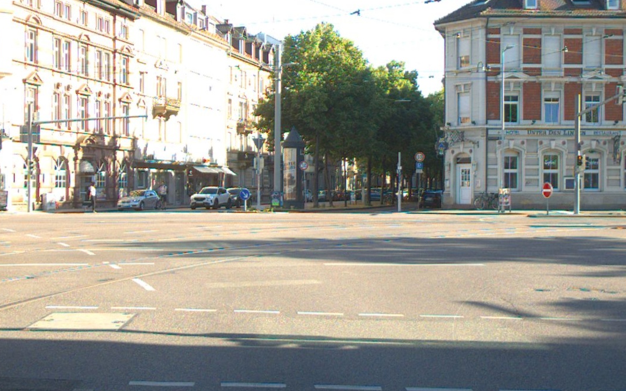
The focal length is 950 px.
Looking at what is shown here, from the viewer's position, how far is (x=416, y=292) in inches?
510

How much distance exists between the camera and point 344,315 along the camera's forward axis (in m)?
10.6

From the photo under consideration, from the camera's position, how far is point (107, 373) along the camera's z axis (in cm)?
719

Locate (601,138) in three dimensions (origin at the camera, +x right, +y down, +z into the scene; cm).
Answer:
(1754, -328, 5843)

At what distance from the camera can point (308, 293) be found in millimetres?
12539

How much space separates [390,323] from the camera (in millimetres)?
10162

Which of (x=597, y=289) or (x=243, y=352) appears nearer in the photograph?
(x=243, y=352)

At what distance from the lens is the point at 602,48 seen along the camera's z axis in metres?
58.5

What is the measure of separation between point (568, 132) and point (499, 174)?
15.8ft

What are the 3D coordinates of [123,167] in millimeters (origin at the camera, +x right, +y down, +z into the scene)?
(-14938, -2070, 74620)

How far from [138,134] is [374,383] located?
7143cm

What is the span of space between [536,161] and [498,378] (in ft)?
172

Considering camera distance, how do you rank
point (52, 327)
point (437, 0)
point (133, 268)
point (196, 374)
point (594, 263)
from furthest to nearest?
1. point (437, 0)
2. point (594, 263)
3. point (133, 268)
4. point (52, 327)
5. point (196, 374)

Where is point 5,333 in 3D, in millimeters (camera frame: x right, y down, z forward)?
(-2841, 1216, 8753)

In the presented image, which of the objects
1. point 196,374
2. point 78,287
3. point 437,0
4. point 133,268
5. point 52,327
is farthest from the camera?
point 437,0

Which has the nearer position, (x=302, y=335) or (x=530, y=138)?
(x=302, y=335)

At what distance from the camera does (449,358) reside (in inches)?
330

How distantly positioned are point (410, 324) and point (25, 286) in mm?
5501

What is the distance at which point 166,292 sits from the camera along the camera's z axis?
12.2m

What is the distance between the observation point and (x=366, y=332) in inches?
373

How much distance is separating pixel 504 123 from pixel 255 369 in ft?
172

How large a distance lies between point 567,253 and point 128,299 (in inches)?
436

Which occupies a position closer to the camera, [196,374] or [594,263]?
[196,374]
